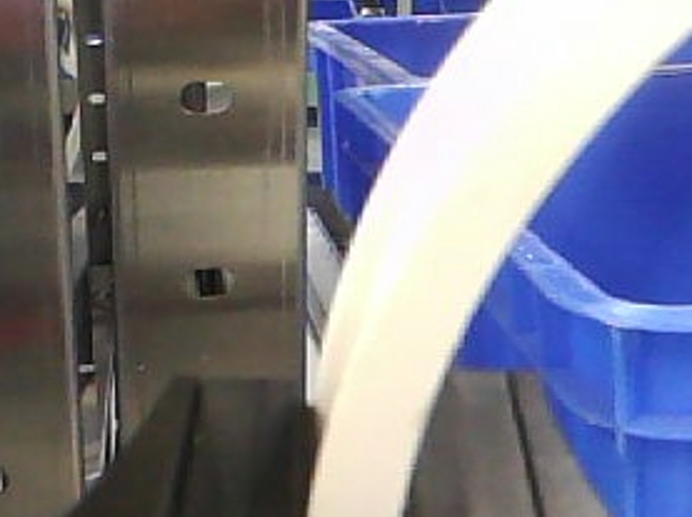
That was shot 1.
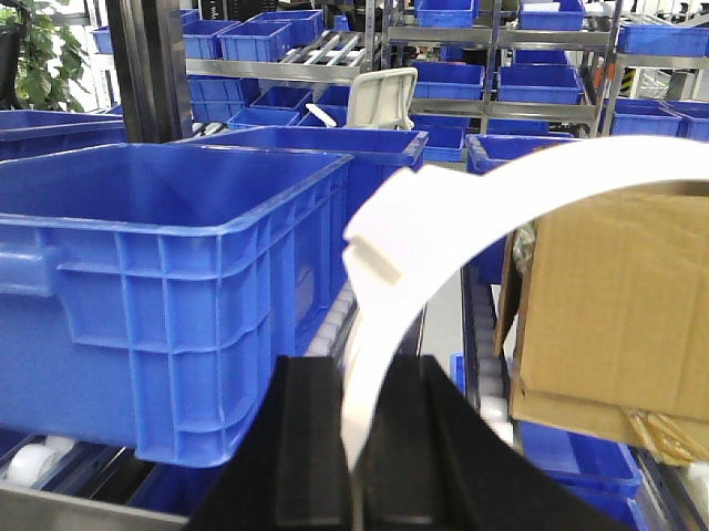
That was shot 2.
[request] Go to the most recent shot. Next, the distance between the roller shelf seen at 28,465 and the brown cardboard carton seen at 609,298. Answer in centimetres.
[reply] 42.2 cm
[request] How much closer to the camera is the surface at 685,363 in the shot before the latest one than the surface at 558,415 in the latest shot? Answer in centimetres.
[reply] 12.9 cm
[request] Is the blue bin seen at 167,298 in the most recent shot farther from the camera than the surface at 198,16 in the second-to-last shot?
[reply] yes
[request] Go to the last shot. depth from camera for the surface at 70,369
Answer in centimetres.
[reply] 37.0 cm
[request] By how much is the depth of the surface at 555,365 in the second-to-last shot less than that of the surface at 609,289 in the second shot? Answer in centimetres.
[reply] 5.6 cm
